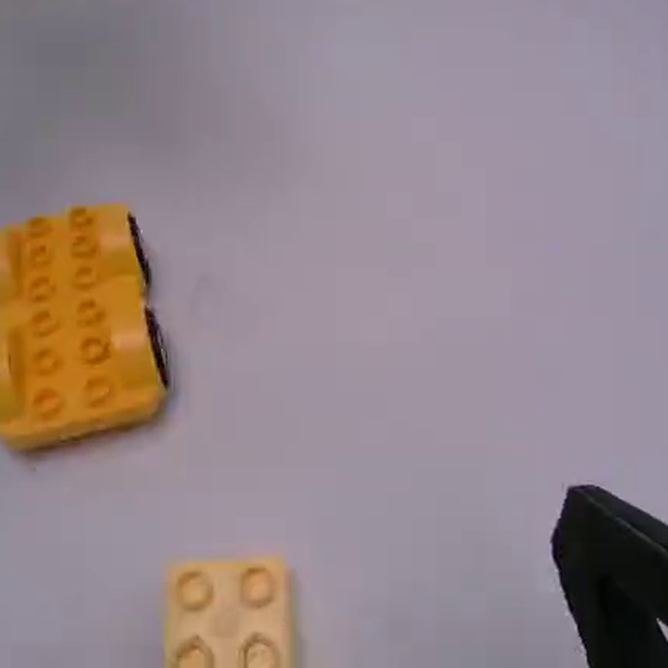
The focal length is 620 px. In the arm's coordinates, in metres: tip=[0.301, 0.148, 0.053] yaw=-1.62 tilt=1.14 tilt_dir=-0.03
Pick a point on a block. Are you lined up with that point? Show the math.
Block: pixel (227, 615)
Going straight down, the gripper lands at: (282, 625)
Error right in the image ≈ -0.013 m
Error up in the image ≈ 0.002 m
Image right, in the arm's axes = (cos(yaw), sin(yaw)) = (cos(-1.62), sin(-1.62)) = (-0.049, -0.999)
Image up, in the arm's axes = (-sin(yaw), cos(yaw)) = (0.999, -0.049)
Move = error right · image right + error up · image up = -0.013 · (-0.049, -0.999) + 0.002 · (0.999, -0.049) = (0.003, 0.013) m
Goal = tip + move = (0.301, 0.148) + (0.003, 0.013) = (0.304, 0.161) m
Length of the move = √(0.003² + 0.013²) = 0.013 m
Lined up (within 0.02 m)? 0.013 < 0.02, so yes
